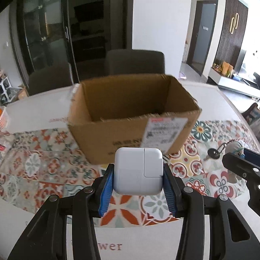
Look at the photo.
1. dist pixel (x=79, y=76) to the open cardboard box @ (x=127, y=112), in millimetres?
Approximately 2405 millimeters.
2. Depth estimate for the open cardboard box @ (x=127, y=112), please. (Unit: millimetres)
Approximately 365 millimeters.
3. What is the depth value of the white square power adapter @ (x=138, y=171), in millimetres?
Approximately 101 millimeters.
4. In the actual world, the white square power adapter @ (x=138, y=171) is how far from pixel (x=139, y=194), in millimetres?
Approximately 21 millimeters.
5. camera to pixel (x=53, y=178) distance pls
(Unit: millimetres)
Approximately 265 millimeters.
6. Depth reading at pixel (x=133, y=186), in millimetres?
Approximately 96 millimeters.
